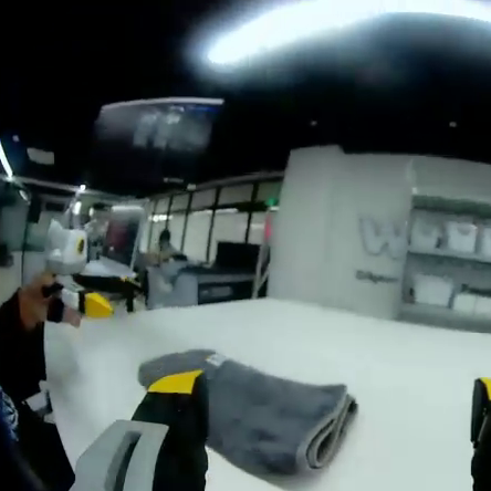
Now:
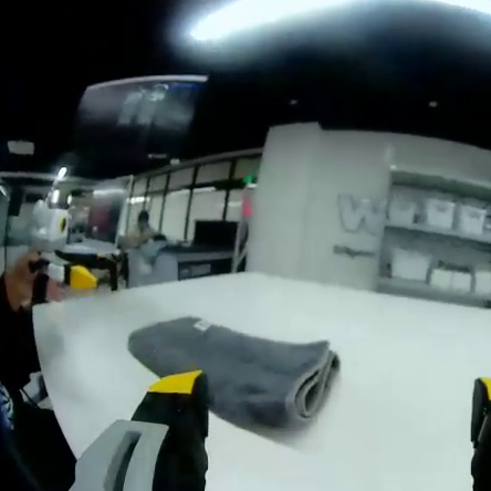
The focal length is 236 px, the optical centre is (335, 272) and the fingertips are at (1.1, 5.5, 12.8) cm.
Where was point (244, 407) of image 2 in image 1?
[255, 456]
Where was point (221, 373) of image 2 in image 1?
[232, 413]
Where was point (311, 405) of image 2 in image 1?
[323, 456]
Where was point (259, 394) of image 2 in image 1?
[270, 441]
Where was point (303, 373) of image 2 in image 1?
[317, 423]
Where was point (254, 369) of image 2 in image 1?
[267, 413]
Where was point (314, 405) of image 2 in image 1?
[326, 456]
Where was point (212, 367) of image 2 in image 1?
[223, 406]
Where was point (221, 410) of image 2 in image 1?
[230, 455]
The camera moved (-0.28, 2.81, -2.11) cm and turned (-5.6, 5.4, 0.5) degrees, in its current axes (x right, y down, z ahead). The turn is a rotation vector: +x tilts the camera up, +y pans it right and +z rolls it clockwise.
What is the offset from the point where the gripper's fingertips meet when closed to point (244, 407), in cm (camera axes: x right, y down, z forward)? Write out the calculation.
Match in image 1: (255, 456)
Lens distortion: too large to triangulate
Estimated depth ~ 21.4 cm
Right of the camera ~ -10.0 cm
Down from the camera ~ 14.8 cm
Offset = (right, down, depth) - fingertips = (-10.0, 14.8, 21.4) - (1.1, 5.5, 12.8) = (-11.1, 9.3, 8.6) cm
Between the fingers? no
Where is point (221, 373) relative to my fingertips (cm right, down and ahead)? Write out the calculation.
Match in image 1: (232, 413)
Lens distortion: too large to triangulate
Estimated depth ~ 26.5 cm
Right of the camera ~ -15.1 cm
Down from the camera ~ 13.3 cm
Offset = (right, down, depth) - fingertips = (-15.1, 13.3, 26.5) - (1.1, 5.5, 12.8) = (-16.2, 7.8, 13.7) cm
Between the fingers? no
